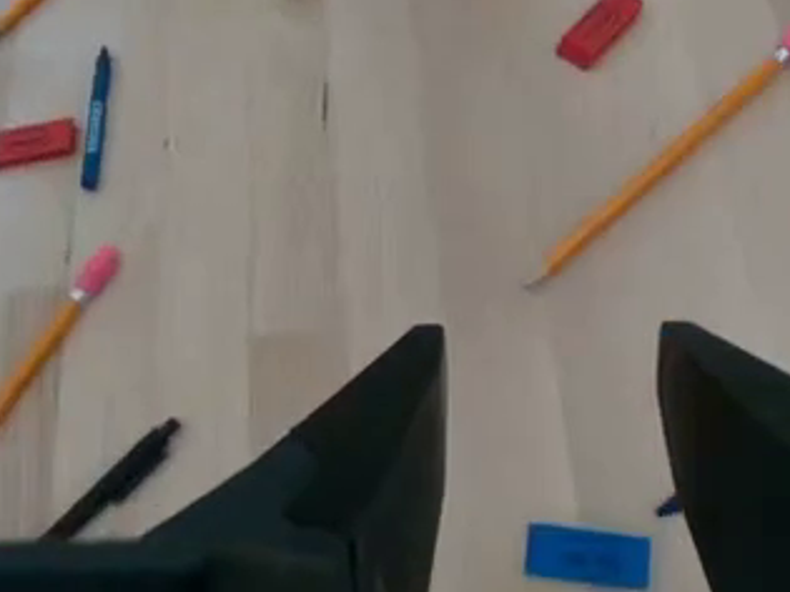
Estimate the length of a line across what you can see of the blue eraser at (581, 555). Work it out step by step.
Real size ≈ 5.0 cm
Edge pixels: (526, 549), (651, 564)
Size in the image = √((651 - 526)² + (564 - 549)²) = 126 px
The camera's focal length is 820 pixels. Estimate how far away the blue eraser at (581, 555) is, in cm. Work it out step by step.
Distance = focal length · real size / size in the image = 820 · 5.0 / 126 = 32.5 cm
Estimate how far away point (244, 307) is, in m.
0.394
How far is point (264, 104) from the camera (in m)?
0.441
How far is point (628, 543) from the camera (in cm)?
32.9
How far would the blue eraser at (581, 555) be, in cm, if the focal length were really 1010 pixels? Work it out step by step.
Distance = focal length · real size / size in the image = 1010 · 5.0 / 126 = 40.1 cm
